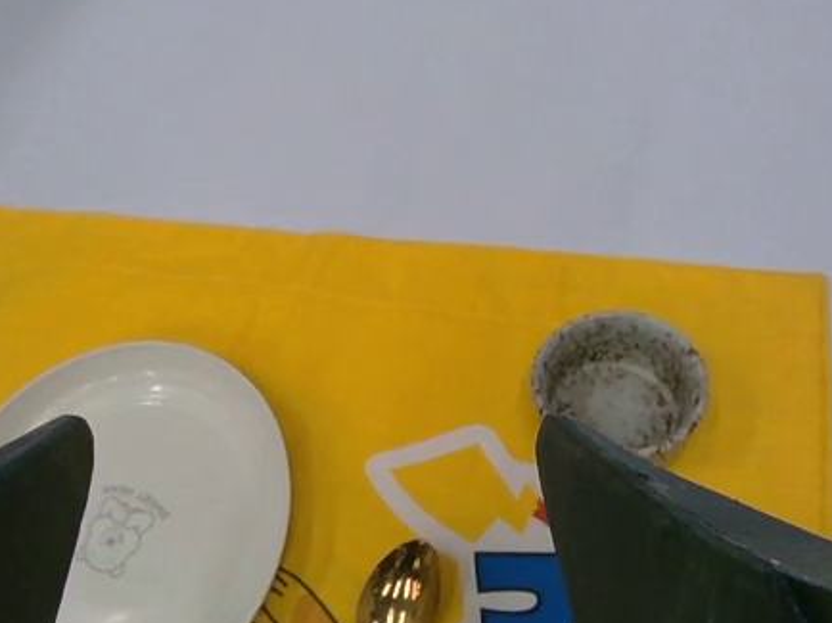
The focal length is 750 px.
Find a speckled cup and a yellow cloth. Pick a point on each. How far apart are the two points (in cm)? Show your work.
Speckled cup: pixel (624, 374), depth ≈ 35.8 cm
Yellow cloth: pixel (390, 351), depth ≈ 40.2 cm
Difference across the image ≈ 10.9 cm
Depth difference = 40.2 - 35.8 = 4.4 cm
Straight-line distance = sqrt(difference across the image^2 + depth difference^2) = sqrt(10.9^2 + 4.4^2) = 11.8 cm
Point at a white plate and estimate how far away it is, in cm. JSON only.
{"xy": [184, 524], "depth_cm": 37.5}
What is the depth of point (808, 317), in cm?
35.4
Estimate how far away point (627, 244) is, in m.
0.40
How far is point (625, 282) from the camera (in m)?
0.39
